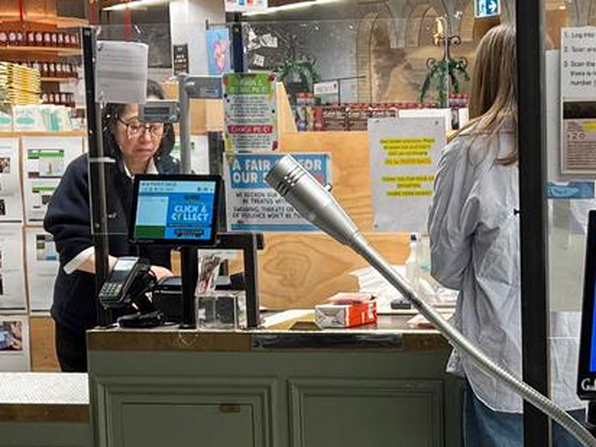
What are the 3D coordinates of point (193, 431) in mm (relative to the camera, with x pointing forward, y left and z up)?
(4443, 325, -646)

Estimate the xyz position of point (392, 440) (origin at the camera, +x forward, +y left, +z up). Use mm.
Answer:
(4267, -284, -650)

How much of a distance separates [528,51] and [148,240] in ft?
8.05

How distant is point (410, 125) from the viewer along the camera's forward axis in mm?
4627

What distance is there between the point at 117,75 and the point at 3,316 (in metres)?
4.14

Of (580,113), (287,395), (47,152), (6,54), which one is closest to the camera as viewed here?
(580,113)

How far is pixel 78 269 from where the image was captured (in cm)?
562

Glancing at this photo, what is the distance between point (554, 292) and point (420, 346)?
6.20 ft

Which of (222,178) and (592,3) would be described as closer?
(592,3)

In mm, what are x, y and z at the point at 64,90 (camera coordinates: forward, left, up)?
(14674, 2365, 1346)

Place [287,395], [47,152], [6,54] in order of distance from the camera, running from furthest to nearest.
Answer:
[6,54] > [47,152] > [287,395]

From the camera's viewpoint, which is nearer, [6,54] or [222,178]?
[222,178]

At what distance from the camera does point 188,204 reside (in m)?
4.52

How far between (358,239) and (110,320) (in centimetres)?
287

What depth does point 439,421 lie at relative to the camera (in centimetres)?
422

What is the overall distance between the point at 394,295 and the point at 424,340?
0.53 meters

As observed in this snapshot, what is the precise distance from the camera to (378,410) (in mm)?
4279

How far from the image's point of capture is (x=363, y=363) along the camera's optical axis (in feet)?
14.0

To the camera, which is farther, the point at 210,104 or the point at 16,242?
the point at 16,242

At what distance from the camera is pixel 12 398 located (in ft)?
15.2

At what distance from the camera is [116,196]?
4.86 meters

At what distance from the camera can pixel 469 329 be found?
3812mm

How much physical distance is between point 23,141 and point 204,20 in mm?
3427
